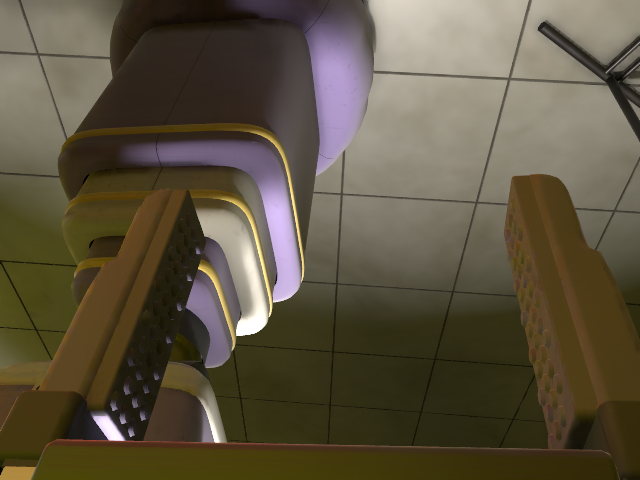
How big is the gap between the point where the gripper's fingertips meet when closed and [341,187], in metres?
1.155

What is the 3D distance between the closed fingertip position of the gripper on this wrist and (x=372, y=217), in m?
1.206

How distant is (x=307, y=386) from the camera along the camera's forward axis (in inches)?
72.49

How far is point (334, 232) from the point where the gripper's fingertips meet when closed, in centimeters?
124.2

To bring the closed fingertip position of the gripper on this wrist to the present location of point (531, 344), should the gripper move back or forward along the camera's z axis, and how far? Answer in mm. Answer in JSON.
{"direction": "back", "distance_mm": 24}

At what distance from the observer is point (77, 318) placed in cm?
10.3

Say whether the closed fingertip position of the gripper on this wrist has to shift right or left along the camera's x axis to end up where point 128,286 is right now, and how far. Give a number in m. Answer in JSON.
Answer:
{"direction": "left", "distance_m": 0.041}

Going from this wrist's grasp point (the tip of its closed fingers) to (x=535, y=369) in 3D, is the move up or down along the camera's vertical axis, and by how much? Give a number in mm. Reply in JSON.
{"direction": "down", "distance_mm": 29}

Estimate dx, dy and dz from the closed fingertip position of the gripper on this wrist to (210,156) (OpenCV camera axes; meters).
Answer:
(-0.121, -0.081, 0.478)

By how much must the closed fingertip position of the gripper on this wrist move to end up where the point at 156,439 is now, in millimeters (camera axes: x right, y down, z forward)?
(-121, 146, 276)

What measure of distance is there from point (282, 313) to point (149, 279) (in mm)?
1503

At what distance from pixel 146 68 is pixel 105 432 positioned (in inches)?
28.26

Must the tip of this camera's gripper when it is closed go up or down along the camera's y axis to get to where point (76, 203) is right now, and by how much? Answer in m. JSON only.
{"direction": "up", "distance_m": 0.031}

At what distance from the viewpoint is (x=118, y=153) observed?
2.021 ft

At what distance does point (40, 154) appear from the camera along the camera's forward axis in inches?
50.32

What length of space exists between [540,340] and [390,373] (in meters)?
1.711

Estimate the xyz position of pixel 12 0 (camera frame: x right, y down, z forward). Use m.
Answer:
(-0.552, -0.430, 1.041)

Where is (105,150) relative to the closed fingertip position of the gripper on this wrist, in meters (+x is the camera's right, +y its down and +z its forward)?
(-0.234, -0.089, 0.486)

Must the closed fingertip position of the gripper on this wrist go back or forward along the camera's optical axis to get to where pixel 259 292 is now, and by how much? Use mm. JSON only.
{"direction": "forward", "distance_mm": 512}

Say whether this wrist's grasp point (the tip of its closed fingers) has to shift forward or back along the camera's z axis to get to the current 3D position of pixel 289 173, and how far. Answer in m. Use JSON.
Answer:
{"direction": "forward", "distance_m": 0.519}
